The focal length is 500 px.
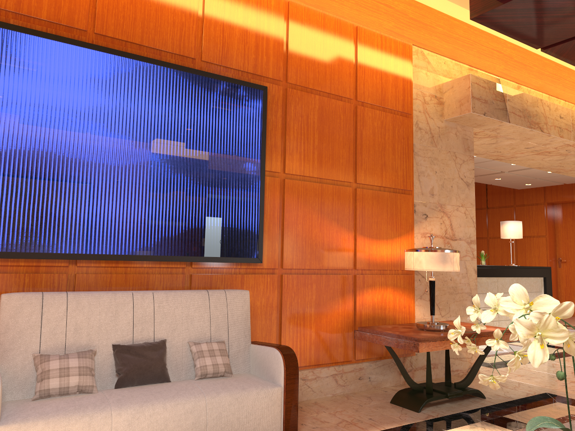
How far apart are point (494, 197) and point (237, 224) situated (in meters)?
11.1

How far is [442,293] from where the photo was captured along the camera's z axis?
522cm

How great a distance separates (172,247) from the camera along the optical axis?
355cm

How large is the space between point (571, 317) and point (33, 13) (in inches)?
479

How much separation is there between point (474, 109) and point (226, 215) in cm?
302

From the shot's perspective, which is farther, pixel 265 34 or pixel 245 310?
pixel 265 34

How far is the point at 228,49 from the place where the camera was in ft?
13.2

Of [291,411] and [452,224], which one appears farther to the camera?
[452,224]

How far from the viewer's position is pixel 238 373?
3412 mm

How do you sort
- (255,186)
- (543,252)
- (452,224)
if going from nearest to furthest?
(255,186), (452,224), (543,252)

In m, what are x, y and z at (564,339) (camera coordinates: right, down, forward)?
(0.67, 0.35, 1.21)

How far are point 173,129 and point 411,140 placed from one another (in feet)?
8.48

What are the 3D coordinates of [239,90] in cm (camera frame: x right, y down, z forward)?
(-38, -84, 398)

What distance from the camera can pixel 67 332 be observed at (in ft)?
9.49

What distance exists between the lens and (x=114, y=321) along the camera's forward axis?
10.0 ft

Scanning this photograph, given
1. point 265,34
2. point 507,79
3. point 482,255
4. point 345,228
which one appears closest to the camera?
point 265,34

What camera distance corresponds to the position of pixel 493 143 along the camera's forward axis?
257 inches

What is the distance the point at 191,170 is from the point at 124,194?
52 centimetres

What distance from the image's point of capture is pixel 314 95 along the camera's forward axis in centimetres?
447

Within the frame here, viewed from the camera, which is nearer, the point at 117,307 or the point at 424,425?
the point at 117,307

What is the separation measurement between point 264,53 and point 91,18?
1.39 metres

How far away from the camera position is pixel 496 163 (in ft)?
28.7

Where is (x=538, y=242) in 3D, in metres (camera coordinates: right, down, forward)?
(6.13, 1.14, 12.14)
